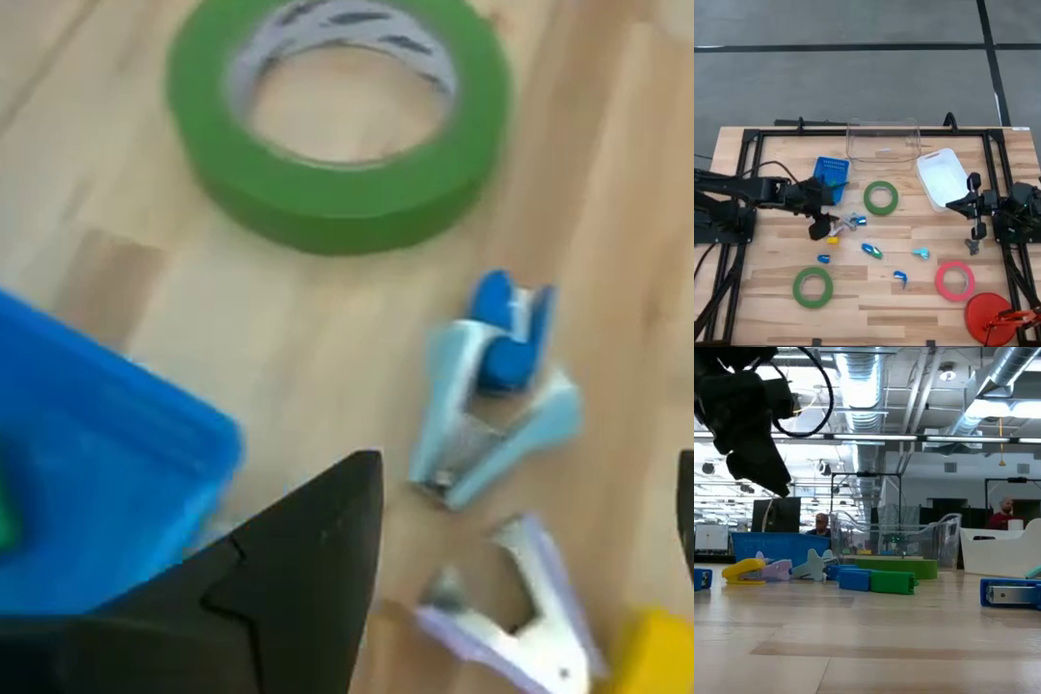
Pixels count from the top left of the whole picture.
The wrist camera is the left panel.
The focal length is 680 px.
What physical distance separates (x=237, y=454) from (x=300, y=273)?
0.095 meters

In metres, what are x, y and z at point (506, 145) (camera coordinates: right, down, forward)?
(0.062, -0.079, 0.260)

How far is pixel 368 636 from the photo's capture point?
0.646 feet

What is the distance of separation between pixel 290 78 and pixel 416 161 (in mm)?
76

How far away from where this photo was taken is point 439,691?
0.624 feet

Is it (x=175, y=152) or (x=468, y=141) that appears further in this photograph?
(x=175, y=152)

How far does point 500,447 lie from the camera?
197 millimetres

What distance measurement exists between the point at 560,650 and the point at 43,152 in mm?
239

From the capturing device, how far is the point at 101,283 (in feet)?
0.795

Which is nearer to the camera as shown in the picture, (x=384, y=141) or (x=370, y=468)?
(x=370, y=468)

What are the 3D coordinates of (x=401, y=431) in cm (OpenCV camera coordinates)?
(1.8, 2.7, 22.0)

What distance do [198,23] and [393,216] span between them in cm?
10.2

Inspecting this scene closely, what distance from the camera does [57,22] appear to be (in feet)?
0.936

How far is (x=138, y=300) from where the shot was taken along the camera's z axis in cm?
24.0

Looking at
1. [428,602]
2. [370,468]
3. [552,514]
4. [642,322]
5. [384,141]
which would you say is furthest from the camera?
[384,141]

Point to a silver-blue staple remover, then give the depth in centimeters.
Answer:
(456,393), 20.3 centimeters

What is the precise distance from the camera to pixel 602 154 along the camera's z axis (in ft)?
0.845

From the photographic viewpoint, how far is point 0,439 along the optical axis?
22.0cm
